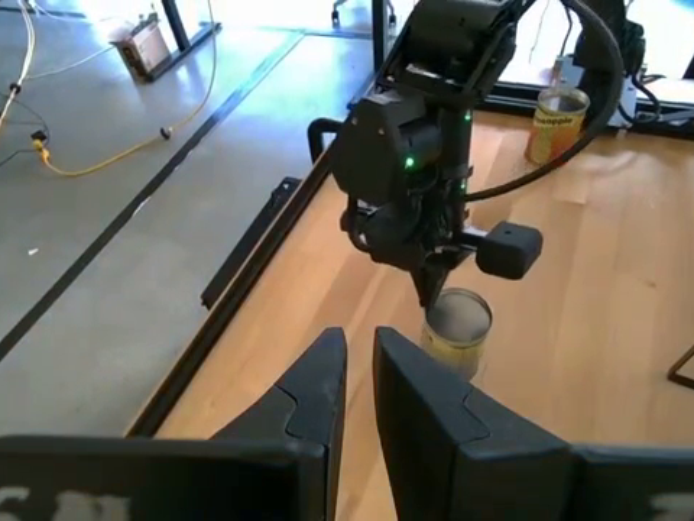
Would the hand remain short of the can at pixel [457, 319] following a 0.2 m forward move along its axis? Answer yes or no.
Yes.

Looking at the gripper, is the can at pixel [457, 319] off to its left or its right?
Right, that's it.

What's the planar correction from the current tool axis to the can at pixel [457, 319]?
The gripper should go 0.134 m right and 0.155 m down.

